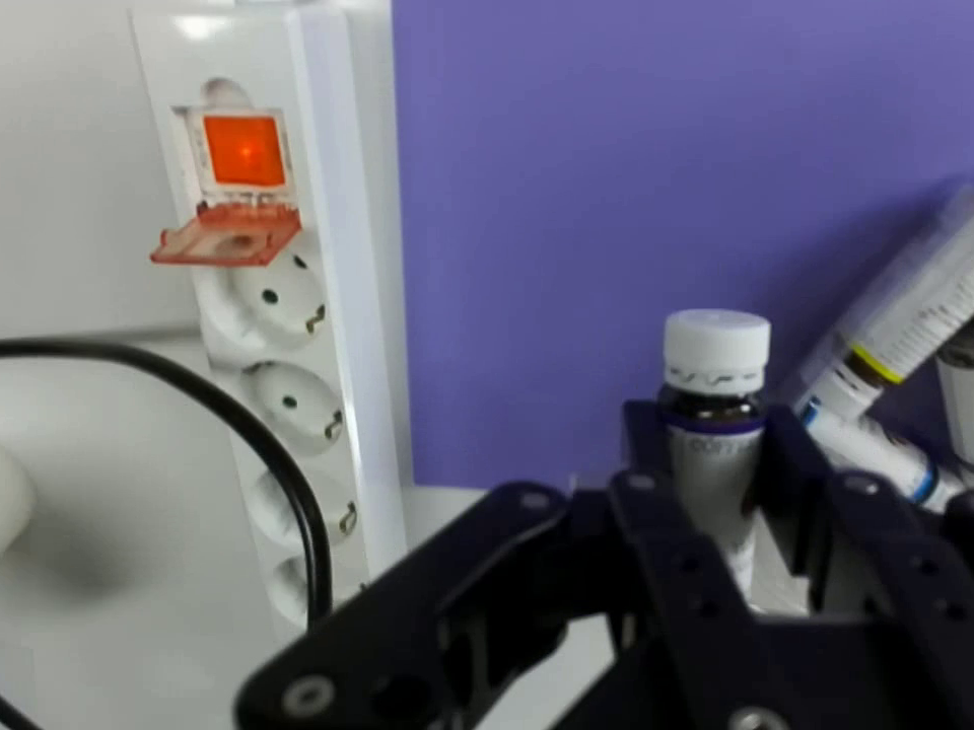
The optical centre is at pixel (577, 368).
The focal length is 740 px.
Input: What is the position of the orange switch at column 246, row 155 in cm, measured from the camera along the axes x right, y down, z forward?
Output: (-9.8, -6.3, 22.0)
